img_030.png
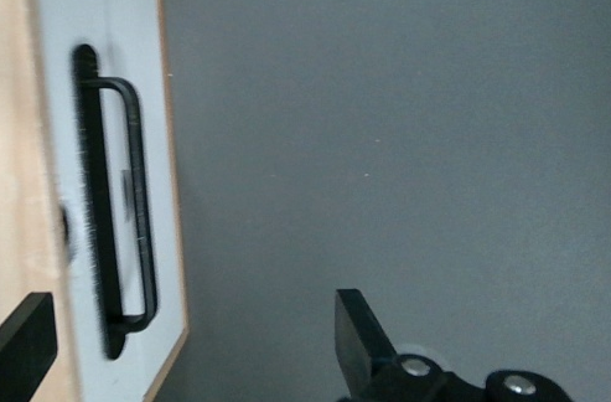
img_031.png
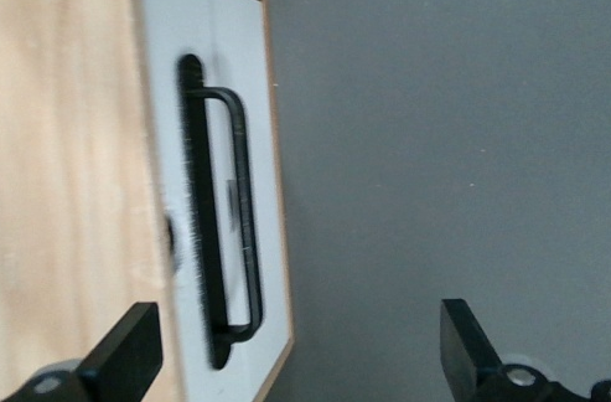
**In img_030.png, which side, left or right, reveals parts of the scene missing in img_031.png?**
right

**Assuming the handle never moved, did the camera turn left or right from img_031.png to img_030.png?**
right

